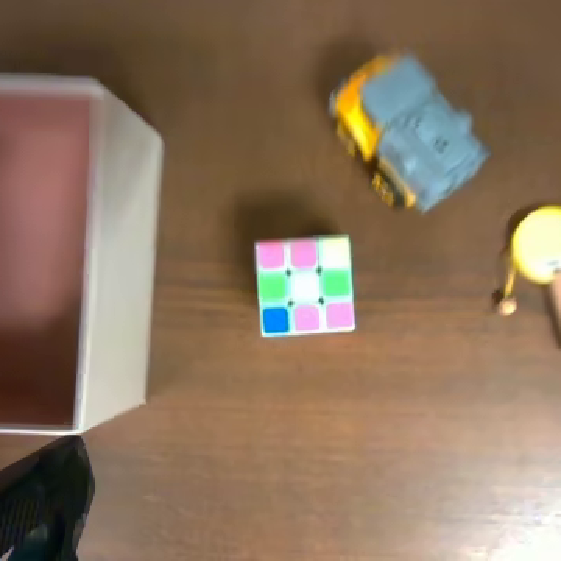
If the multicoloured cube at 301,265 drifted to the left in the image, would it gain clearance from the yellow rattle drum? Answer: yes
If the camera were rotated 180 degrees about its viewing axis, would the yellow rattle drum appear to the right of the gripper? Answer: no
